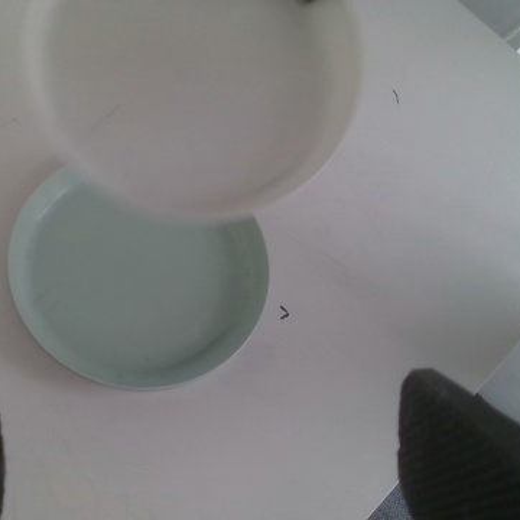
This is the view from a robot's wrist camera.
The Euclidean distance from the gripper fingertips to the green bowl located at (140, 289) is 0.366 metres.
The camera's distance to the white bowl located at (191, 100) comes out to 0.371 metres.
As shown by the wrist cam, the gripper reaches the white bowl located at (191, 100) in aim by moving up.
